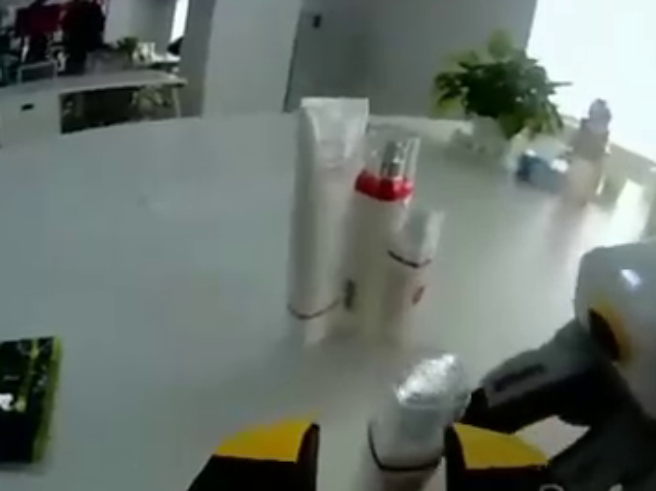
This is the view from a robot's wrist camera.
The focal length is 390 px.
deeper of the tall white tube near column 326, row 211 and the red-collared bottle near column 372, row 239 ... red-collared bottle
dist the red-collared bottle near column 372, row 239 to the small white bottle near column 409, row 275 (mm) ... 39
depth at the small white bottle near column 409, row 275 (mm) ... 281
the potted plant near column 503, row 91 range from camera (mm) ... 893
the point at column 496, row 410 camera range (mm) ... 170
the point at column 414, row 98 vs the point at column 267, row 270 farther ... point at column 414, row 98
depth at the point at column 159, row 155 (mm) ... 689
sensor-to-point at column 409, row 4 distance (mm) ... 2375
